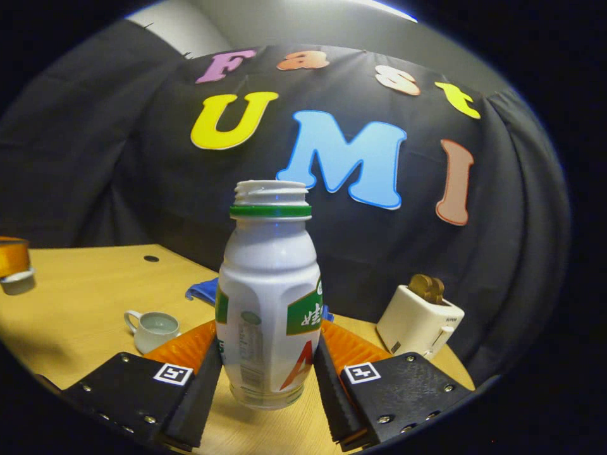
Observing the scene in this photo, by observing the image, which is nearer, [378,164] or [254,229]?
[254,229]

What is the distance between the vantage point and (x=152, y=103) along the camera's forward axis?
0.567 metres

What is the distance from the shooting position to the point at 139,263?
0.469 metres

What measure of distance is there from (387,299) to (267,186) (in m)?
0.578

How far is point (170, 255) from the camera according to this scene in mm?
617

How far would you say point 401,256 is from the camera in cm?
53.3

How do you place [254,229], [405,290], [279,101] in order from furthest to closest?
[279,101], [405,290], [254,229]

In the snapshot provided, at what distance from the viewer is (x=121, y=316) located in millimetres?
225

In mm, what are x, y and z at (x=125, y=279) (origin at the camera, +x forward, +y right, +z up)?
(355, -455, -156)

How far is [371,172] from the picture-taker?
528 mm

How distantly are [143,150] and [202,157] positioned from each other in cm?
30.5

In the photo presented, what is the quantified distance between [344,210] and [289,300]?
1.585 feet

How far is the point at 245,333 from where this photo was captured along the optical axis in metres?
0.078

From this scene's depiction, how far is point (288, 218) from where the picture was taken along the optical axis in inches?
3.33

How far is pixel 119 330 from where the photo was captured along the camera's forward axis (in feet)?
0.618

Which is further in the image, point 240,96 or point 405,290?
point 240,96

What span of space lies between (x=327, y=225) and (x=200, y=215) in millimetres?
428

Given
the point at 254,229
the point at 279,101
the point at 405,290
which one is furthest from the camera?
the point at 279,101

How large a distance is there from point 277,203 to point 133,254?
2.360 ft

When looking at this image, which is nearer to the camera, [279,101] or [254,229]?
[254,229]

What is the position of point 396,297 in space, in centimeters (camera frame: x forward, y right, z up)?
(47.2, 25.6, -20.5)

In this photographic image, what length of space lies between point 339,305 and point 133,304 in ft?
1.762

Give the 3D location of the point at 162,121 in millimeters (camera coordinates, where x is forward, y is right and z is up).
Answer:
(598, -576, 538)
